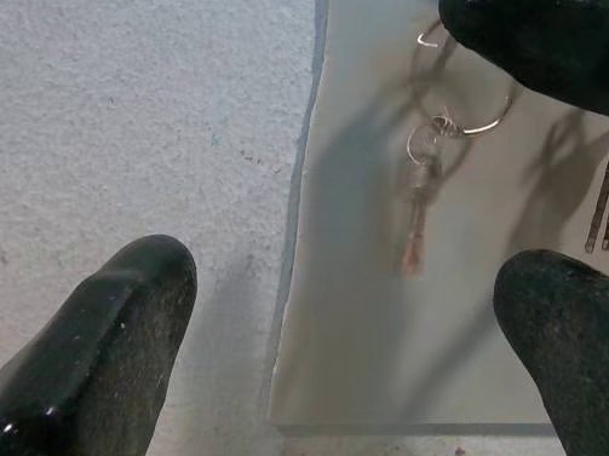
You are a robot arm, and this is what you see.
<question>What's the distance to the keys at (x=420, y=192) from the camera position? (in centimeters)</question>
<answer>Its depth is about 18.1 cm.</answer>
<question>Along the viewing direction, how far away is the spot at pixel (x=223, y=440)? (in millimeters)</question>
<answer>It's about 210 mm away.</answer>
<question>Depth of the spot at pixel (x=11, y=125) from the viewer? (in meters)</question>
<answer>Close to 0.159 m.</answer>
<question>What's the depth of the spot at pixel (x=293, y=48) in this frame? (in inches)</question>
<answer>It's 6.4 in away.</answer>
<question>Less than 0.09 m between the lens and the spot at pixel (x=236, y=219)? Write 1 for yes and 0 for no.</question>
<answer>0</answer>
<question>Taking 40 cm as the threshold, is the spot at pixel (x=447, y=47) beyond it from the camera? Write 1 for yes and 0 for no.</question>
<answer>0</answer>
